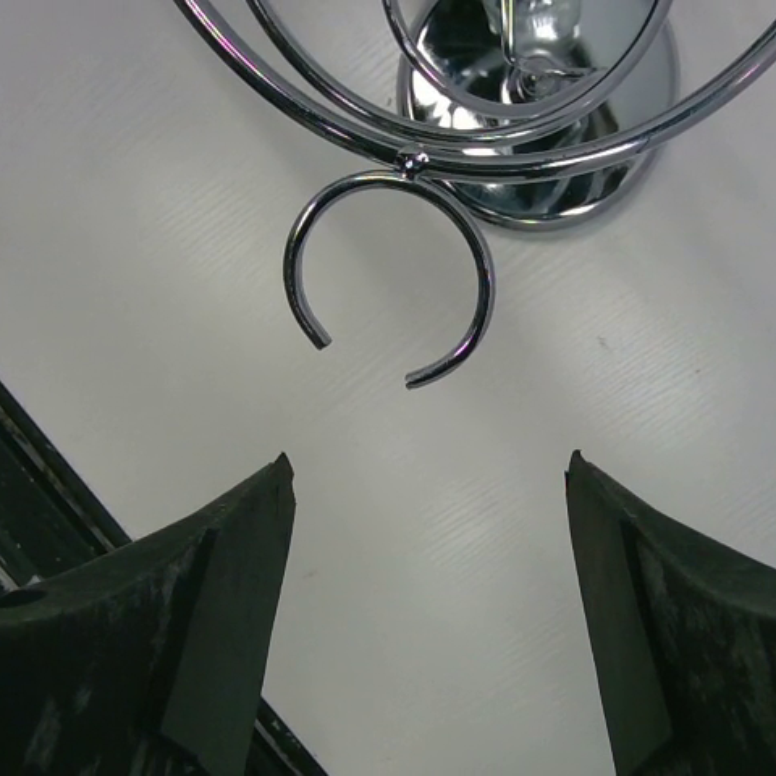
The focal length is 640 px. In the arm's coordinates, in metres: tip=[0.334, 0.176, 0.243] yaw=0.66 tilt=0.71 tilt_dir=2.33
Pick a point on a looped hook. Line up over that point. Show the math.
Looped hook: pixel (403, 181)
Spot straight below the gripper: (475, 359)
Gap right in the image ≈ -0.004 m
Gap up in the image ≈ 0.065 m
Image right, in the arm's axes = (cos(yaw), sin(yaw)) = (cos(0.66), sin(0.66)) = (0.790, 0.613)
Image up, in the arm's axes = (-sin(yaw), cos(yaw)) = (-0.613, 0.790)
Move = gap right × image right + gap up × image up = -0.004 × (0.790, 0.613) + 0.065 × (-0.613, 0.790) = (-0.043, 0.049) m
Target = tip + move = (0.334, 0.176) + (-0.043, 0.049) = (0.291, 0.225) m
Length of the move = √((-0.043)² + 0.049²) = 0.065 m
Lined up already (within 0.02 m)? 0.065 ≥ 0.02, so no
